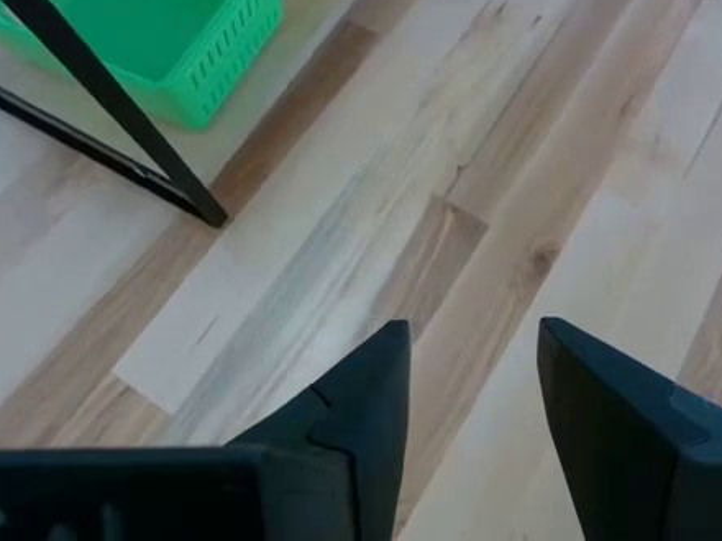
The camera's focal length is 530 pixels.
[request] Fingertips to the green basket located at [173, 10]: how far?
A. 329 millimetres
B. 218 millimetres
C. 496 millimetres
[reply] A
